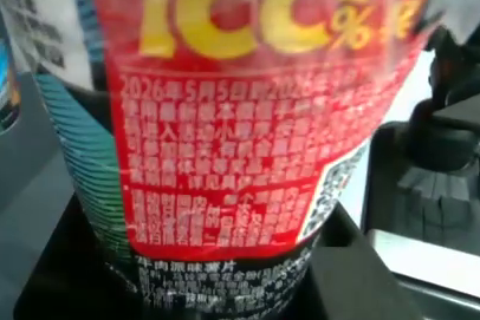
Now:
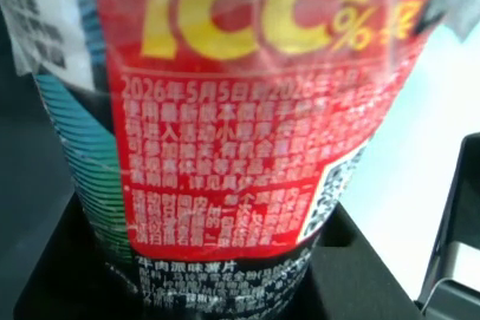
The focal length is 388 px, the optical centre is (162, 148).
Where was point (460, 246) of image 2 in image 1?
[375, 229]
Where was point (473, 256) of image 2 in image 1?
[386, 237]
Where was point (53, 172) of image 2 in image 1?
out of view
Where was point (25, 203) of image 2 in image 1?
out of view
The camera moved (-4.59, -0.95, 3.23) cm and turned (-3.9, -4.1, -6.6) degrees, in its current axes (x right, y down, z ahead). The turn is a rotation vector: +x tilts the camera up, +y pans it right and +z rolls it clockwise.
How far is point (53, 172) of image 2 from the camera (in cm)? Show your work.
Match in image 1: out of view, so can't triangulate
Depth by eye: about 28.3 cm
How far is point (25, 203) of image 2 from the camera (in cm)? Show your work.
Match in image 1: out of view, so can't triangulate
Depth by eye: about 26.4 cm
